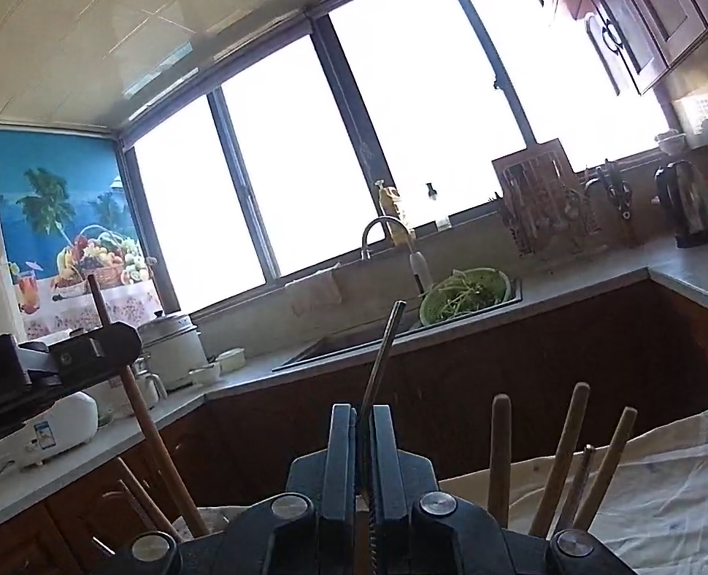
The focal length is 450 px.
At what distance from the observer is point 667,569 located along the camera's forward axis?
0.219m

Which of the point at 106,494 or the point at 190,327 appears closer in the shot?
the point at 106,494

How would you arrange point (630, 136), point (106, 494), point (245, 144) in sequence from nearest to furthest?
point (106, 494) < point (630, 136) < point (245, 144)

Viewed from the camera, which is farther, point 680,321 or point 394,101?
point 394,101

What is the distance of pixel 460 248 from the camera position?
1.646 meters

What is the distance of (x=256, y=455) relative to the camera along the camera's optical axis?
143.7 centimetres

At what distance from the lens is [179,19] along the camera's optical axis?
5.277ft

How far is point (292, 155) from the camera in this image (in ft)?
6.787

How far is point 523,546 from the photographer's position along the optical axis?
0.068m

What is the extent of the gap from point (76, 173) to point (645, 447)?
2.510 m

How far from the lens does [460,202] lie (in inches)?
70.47

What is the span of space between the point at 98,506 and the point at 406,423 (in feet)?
2.953

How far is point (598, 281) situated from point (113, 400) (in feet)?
5.320

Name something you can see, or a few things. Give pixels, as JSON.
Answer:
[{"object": "thin metal utensil", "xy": [385, 344]}]

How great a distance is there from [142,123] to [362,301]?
1.687 meters

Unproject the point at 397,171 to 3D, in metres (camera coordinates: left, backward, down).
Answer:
(-0.186, -1.884, -0.500)

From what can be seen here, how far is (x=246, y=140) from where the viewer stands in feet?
7.038

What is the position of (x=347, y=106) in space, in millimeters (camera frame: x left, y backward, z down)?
(28, -1921, -816)
